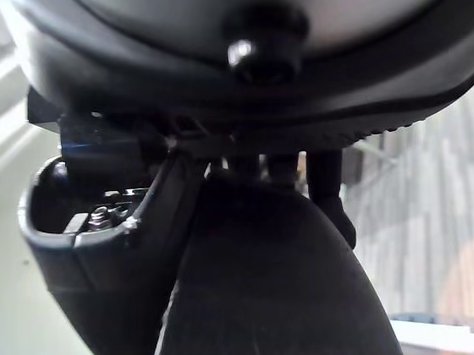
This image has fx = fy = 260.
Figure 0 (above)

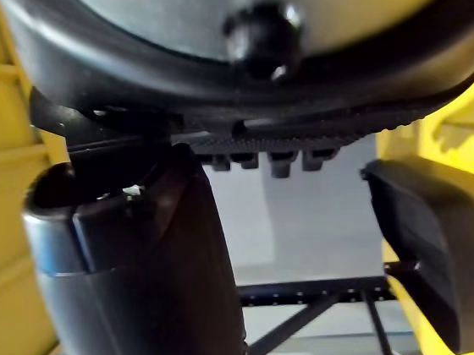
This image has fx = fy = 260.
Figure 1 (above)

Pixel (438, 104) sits 6.9 centimetres from the camera.
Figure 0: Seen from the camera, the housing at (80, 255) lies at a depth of 4.4 centimetres.
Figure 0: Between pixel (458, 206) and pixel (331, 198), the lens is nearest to pixel (331, 198).
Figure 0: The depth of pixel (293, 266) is 6.0 centimetres.
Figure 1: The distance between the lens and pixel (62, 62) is 5.5 centimetres.
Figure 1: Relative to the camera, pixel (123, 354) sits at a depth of 5.9 centimetres.
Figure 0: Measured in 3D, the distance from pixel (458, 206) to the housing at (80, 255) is 117.4 centimetres.
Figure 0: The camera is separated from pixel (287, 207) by 7.3 centimetres.
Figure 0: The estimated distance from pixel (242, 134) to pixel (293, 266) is 3.4 centimetres.
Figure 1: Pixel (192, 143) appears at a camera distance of 8.1 centimetres.
